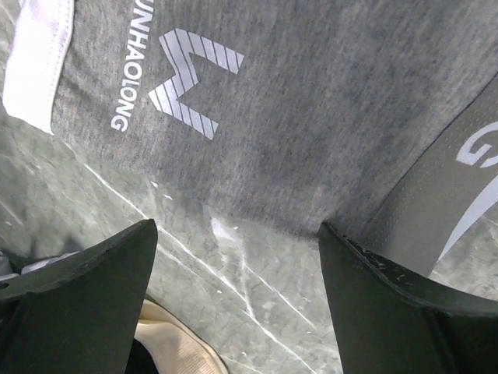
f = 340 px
**Question:** Would moving the gripper 3cm in its pointing direction leave it still before the grey cloth @ column 362, row 72? Yes or no?
**Answer:** No

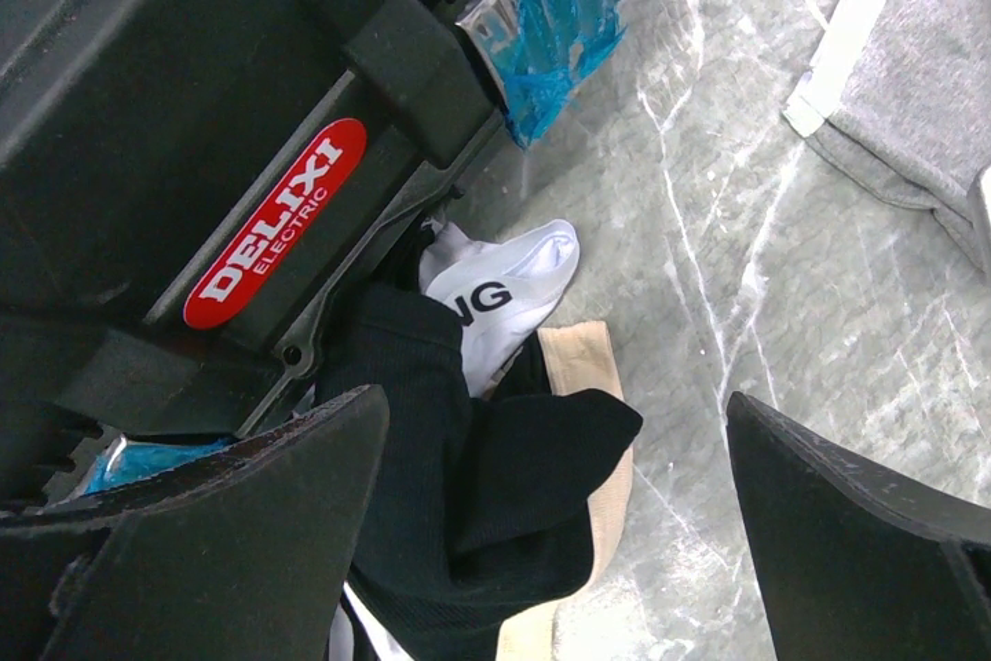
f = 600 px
**Question:** Would moving the gripper 12cm in its pointing direction leave it still before the grey cloth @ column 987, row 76? Yes or no?
**Answer:** Yes

